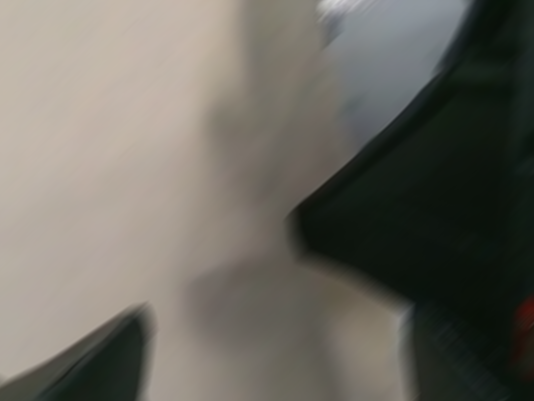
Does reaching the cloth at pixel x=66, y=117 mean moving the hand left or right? Left.
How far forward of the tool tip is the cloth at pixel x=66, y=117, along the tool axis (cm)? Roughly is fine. 9cm.
